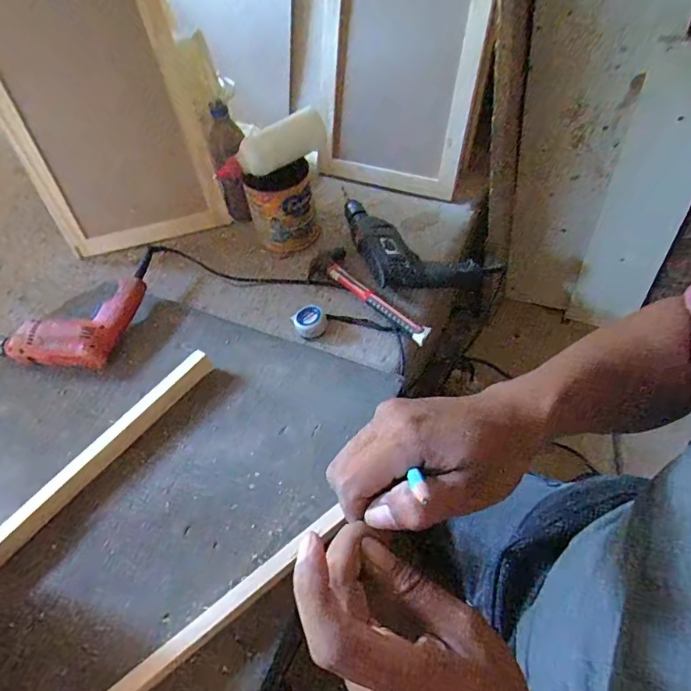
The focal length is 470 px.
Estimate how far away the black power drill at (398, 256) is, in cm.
83.8
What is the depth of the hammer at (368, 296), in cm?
81.0
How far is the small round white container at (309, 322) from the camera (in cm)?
77.0
